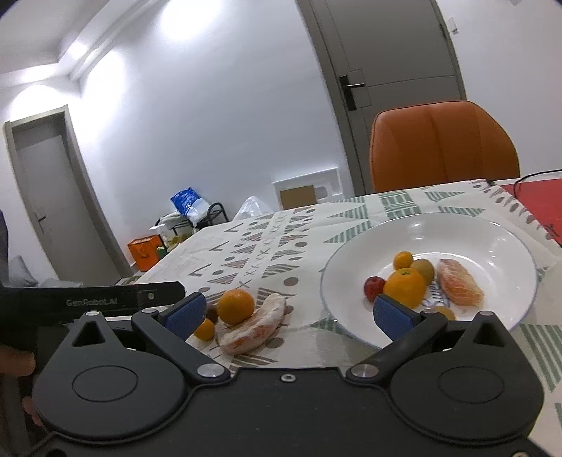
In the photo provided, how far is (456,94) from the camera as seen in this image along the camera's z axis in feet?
4.003

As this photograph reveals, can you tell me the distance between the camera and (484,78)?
2.921 feet

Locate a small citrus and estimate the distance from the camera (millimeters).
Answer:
[403,260], 249 millimeters

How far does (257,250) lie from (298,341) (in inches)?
8.67

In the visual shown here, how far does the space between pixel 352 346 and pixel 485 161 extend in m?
0.709

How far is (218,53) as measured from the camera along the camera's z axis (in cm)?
147.8

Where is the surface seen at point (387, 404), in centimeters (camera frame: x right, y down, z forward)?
(2.1, 3.6, 4.4)

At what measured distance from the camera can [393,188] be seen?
0.629 meters

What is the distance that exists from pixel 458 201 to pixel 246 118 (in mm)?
1603

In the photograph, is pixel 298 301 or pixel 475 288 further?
pixel 298 301

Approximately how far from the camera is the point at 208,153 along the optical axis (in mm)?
1848

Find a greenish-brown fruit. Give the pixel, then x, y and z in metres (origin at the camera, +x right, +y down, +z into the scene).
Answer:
[423,269], at (0.125, 0.034, 0.219)

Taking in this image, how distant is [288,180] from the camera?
175.2cm

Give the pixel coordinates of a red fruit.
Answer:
(374, 288)

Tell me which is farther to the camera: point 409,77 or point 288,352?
point 409,77

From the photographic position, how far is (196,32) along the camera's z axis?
1422mm

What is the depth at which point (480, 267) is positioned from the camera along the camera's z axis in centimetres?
21.1

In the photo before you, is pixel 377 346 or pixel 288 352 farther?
pixel 288 352

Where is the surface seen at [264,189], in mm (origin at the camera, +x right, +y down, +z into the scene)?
(-172, -309, 1866)

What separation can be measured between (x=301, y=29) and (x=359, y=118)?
0.704m

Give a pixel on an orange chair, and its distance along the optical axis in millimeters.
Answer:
[444,147], 641 millimeters

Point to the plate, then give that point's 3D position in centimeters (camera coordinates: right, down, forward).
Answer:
(474, 228), at (20.3, -0.4, 23.4)

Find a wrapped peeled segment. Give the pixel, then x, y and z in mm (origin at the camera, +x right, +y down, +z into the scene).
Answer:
(458, 286), at (144, 46, 185)
